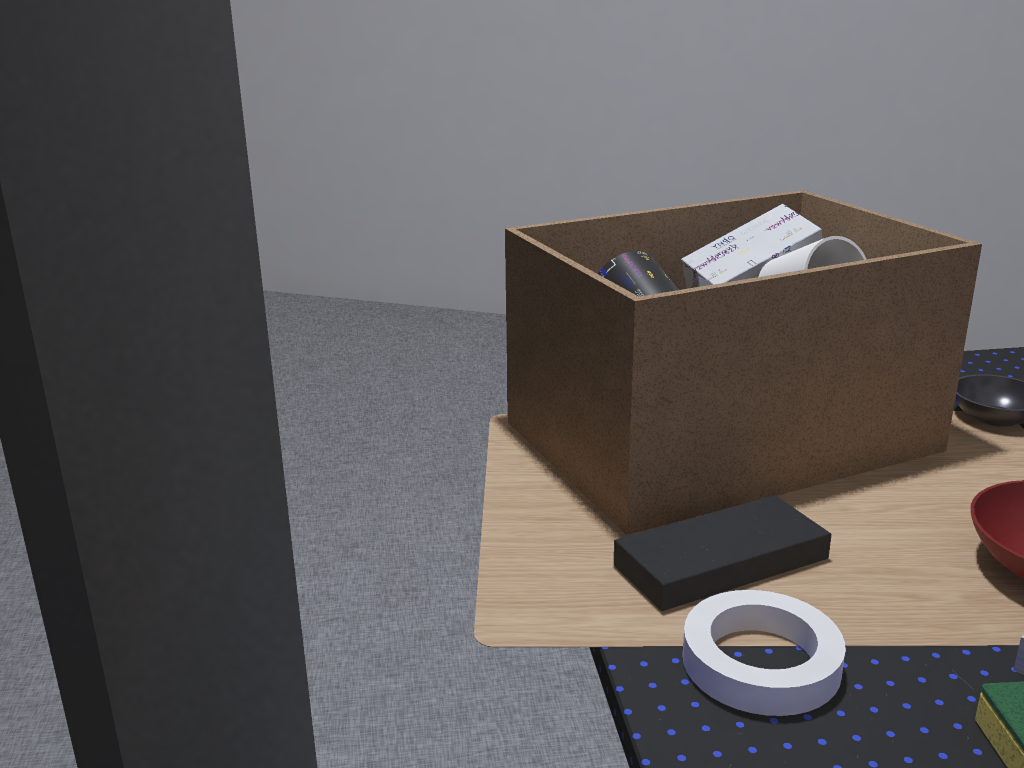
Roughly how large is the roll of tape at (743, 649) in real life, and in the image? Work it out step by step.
Actual size ≈ 11.1 cm
Edge pixels: (683, 641), (843, 664)
Size in the image = √((843 − 683)² + (664 − 641)²) = 162 px
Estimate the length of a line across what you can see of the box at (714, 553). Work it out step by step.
Actual size ≈ 17.4 cm
Edge pixels: (628, 578), (818, 525)
Size in the image = √((818 − 628)² + (578 − 525)²) = 197 px
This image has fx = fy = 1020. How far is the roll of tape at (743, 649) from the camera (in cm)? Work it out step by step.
Distance = focal length × actual size / size in the image = 1020 × 11.1 / 162 = 69.9 cm
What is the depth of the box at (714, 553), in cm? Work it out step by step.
Distance = focal length × actual size / size in the image = 1020 × 17.4 / 197 = 90.1 cm
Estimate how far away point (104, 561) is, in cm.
46.2
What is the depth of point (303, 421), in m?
3.268
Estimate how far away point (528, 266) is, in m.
1.008
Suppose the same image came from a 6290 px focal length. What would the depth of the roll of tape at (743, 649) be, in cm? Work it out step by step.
Distance = focal length × actual size / size in the image = 6290 × 11.1 / 162 = 431.0 cm
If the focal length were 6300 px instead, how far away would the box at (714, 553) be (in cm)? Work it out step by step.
Distance = focal length × actual size / size in the image = 6300 × 17.4 / 197 = 556.4 cm
